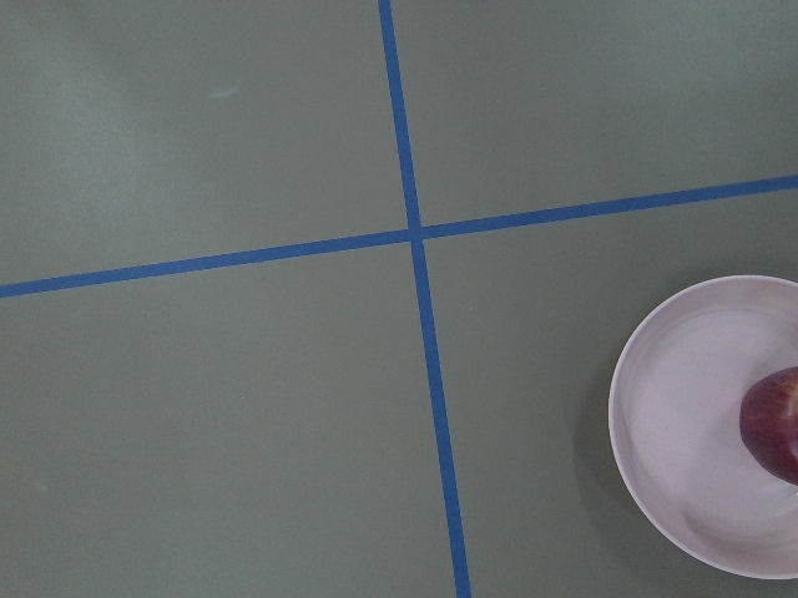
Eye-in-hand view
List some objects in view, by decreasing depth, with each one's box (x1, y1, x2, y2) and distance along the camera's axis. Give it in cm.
1. pink plate: [608, 275, 798, 579], 41.8 cm
2. dark red apple: [739, 368, 798, 485], 36.6 cm

